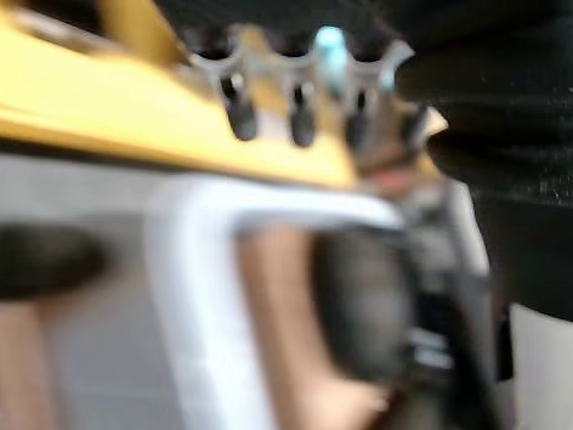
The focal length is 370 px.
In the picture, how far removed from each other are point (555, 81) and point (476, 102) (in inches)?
0.44

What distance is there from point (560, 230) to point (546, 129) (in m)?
0.016

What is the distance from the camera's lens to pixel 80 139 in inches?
18.70

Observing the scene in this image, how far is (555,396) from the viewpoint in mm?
62

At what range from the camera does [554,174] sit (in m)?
0.050

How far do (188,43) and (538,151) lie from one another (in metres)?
0.101

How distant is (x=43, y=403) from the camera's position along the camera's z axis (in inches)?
16.44

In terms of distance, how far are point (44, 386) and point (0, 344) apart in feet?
0.349

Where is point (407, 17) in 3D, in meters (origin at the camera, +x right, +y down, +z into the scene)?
(0.021, -0.033, 0.061)

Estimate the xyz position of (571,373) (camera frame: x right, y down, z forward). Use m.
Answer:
(0.048, 0.027, 0.059)

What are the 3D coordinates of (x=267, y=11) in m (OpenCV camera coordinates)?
(-0.004, -0.048, 0.088)

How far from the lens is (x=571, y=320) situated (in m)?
0.057

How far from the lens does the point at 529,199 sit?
0.174 feet

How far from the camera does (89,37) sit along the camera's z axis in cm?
50.9

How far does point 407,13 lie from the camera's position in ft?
0.198

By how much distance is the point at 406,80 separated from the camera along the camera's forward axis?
67mm

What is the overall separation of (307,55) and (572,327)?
0.116 m

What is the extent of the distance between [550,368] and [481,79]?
2.01 inches
